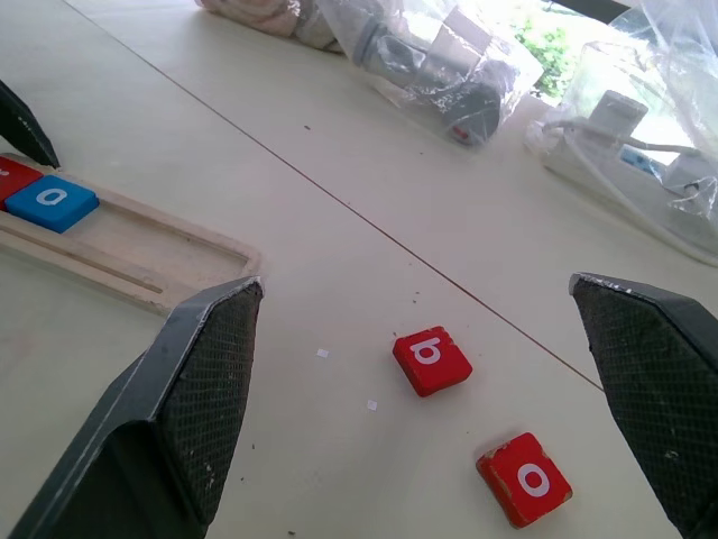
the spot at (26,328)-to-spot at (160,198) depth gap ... 2.8in.
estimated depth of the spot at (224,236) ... 9.5in.
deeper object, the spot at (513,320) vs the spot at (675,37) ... The spot at (675,37).
